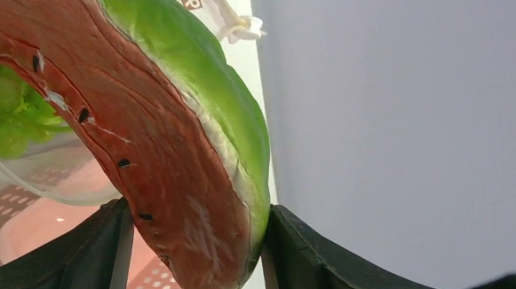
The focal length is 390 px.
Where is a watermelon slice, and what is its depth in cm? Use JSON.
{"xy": [93, 33], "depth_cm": 9.8}
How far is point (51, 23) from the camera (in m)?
0.10
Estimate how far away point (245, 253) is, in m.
0.12
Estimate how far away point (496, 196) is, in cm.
56.5
